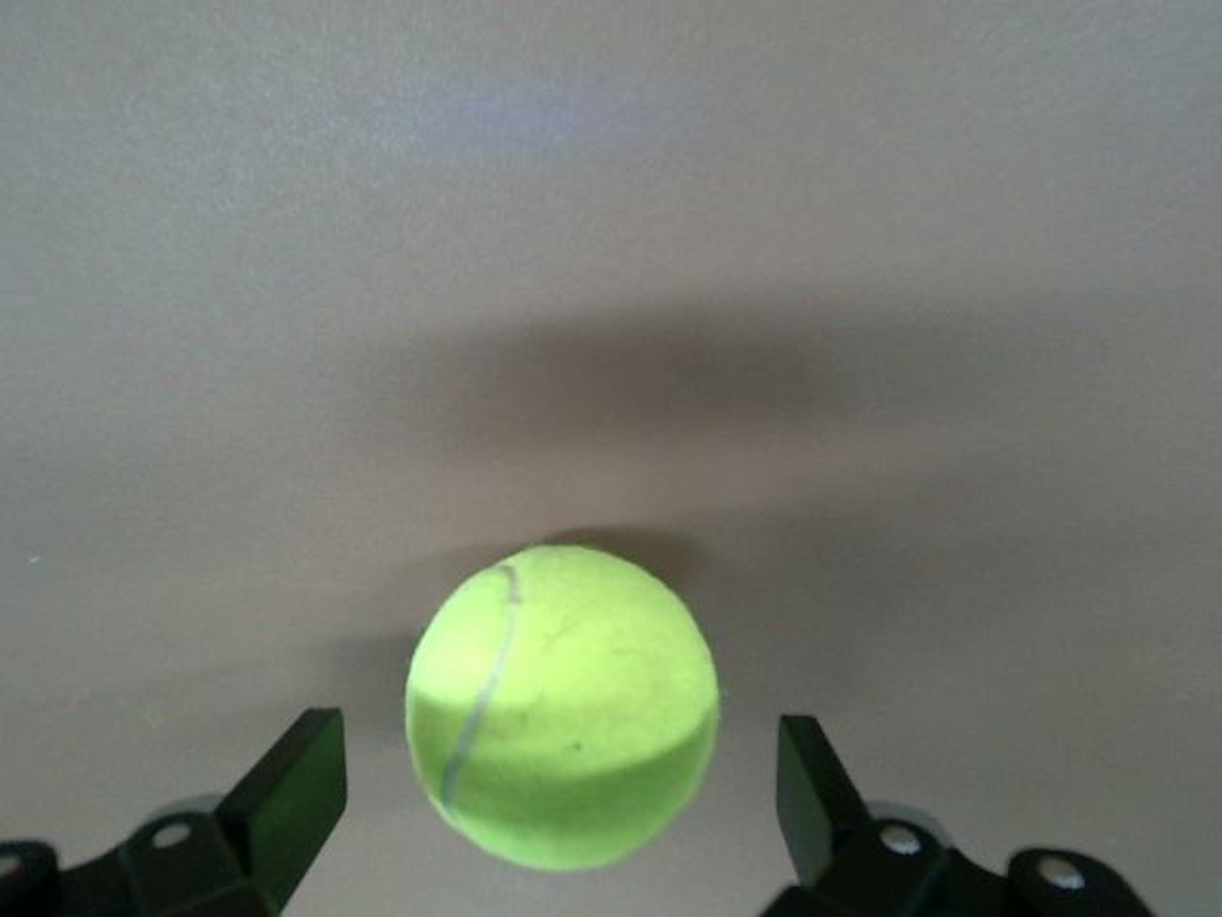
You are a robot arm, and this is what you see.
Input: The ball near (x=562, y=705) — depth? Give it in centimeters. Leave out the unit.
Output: 14
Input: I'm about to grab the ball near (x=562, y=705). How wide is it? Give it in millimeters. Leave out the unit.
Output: 65
